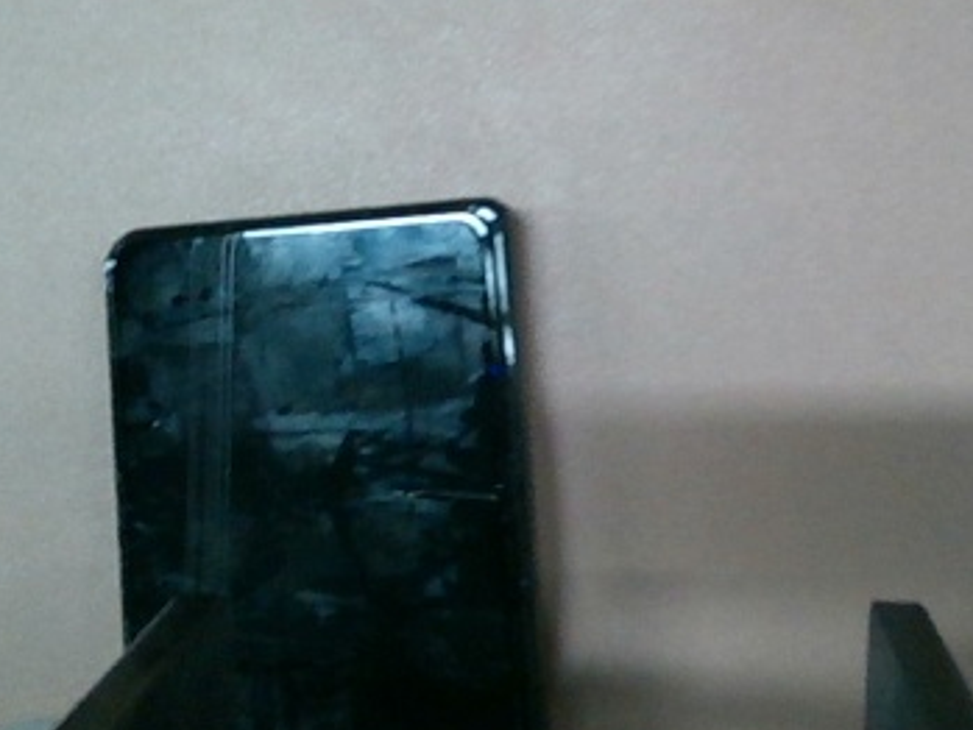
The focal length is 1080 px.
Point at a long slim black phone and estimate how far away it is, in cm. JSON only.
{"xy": [324, 469], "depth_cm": 18.6}
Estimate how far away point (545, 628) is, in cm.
19.5
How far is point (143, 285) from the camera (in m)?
0.192
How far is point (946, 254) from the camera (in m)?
0.192
